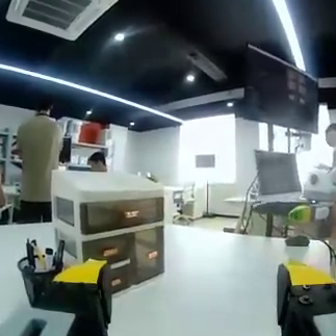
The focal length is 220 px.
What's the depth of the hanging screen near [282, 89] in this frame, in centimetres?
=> 89.8 cm.
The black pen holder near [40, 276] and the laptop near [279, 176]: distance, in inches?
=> 40.2 in.
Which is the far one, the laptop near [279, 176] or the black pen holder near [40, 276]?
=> The laptop.
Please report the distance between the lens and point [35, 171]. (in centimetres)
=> 150.9 cm.
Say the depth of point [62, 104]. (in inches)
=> 188.7 in.
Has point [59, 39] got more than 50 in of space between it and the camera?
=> Yes.
